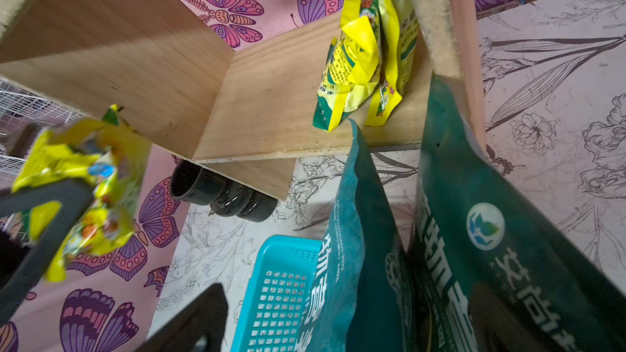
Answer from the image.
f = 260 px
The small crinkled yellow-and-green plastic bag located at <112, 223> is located seventeen centimetres from the end effector's fingertips.
